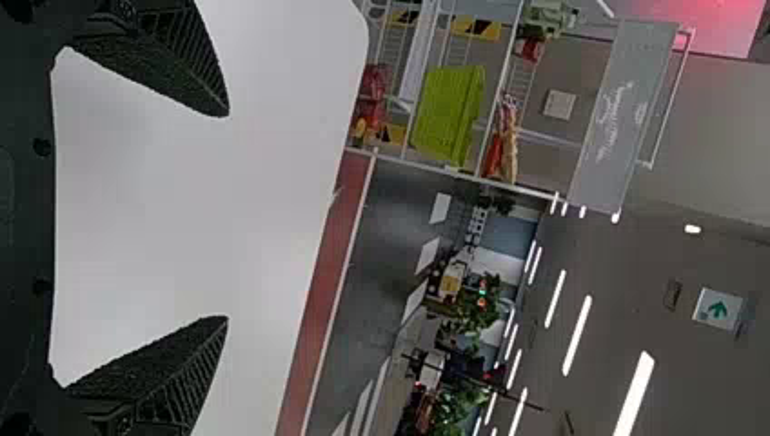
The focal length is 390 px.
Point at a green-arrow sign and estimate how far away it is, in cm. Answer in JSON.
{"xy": [718, 309], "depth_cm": 254.4}
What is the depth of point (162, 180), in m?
0.269
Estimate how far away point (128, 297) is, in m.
0.268
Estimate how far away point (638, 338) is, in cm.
390.7
